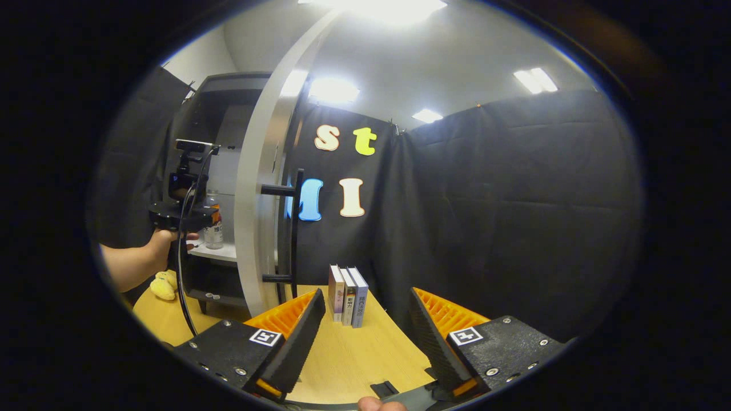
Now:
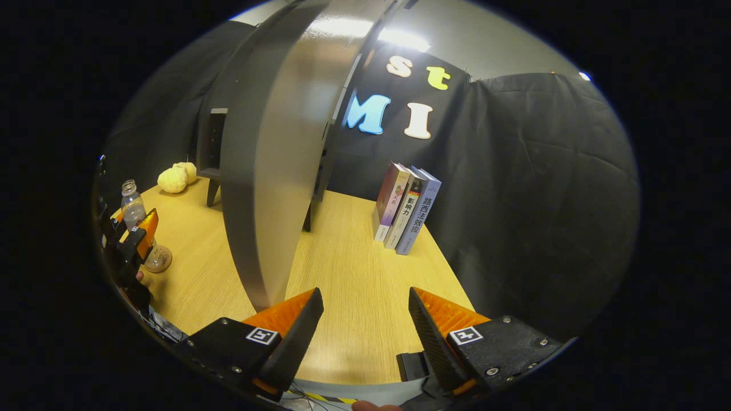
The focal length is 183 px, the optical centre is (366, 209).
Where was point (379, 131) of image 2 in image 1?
[318, 217]
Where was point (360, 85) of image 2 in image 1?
[292, 170]
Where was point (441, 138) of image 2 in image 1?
[375, 210]
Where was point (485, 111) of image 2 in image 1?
[411, 171]
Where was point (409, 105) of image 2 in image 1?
[340, 182]
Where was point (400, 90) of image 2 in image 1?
[330, 167]
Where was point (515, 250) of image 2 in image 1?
[459, 294]
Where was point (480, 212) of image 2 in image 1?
[420, 270]
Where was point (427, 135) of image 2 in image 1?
[361, 211]
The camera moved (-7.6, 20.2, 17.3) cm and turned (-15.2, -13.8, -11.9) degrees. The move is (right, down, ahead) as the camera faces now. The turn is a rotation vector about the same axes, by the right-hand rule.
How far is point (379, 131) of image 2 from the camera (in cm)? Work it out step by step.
Match in image 1: (318, 217)
Lens distortion: too large to triangulate
Estimated depth ≈ 89.3 cm
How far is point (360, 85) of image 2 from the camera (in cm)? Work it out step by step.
Match in image 1: (292, 170)
Lens distortion: too large to triangulate
Estimated depth ≈ 82.5 cm
